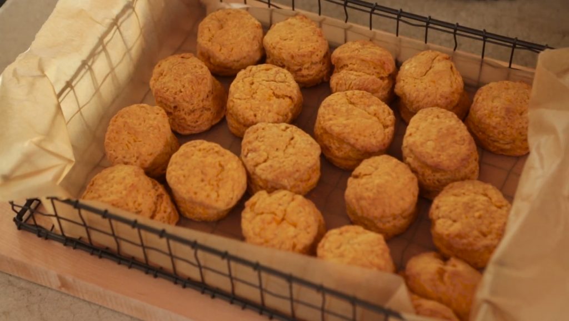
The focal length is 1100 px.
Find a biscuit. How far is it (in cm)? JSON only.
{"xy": [132, 192], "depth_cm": 70.3}
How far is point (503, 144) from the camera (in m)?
0.75
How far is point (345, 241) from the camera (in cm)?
66.8
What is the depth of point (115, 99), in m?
0.80
